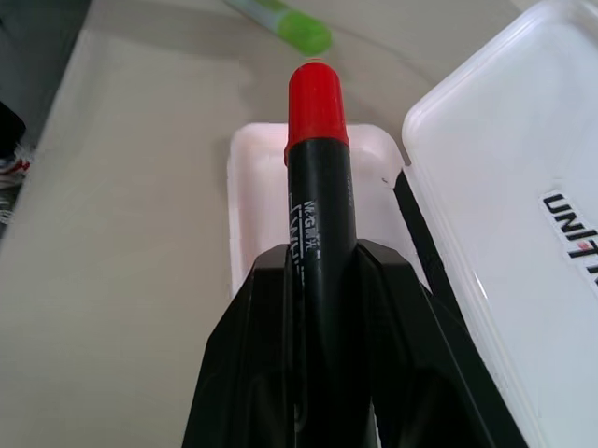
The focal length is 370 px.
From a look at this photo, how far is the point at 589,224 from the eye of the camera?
129 mm

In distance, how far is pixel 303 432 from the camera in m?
0.07

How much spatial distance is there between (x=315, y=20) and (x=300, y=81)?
0.663ft

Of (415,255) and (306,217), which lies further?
(415,255)

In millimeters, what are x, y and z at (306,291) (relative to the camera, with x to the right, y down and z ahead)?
(3, 15, 84)

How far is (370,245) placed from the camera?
0.09 m

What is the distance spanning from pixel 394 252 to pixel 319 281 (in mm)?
19

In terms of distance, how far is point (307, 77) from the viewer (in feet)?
0.38

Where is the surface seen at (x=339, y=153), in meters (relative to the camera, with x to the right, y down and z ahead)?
(0.013, -0.019, 0.103)

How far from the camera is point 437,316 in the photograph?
0.211 feet

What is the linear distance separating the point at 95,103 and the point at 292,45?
0.478ft

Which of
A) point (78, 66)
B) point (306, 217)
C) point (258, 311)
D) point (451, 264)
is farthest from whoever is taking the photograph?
point (78, 66)

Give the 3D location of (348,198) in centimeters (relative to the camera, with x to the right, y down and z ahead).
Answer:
(1.4, -0.7, 9.9)

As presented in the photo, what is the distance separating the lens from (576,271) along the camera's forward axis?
0.424 feet

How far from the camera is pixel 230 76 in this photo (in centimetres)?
25.0

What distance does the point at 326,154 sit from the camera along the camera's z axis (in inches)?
3.94

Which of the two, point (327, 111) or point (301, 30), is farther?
point (301, 30)

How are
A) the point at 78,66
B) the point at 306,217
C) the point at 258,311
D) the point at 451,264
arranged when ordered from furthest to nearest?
the point at 78,66, the point at 451,264, the point at 306,217, the point at 258,311

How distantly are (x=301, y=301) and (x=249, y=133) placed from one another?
0.471 feet

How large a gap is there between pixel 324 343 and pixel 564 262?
0.352ft

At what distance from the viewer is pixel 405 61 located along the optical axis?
29.7 centimetres

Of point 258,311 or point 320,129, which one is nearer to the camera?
point 258,311
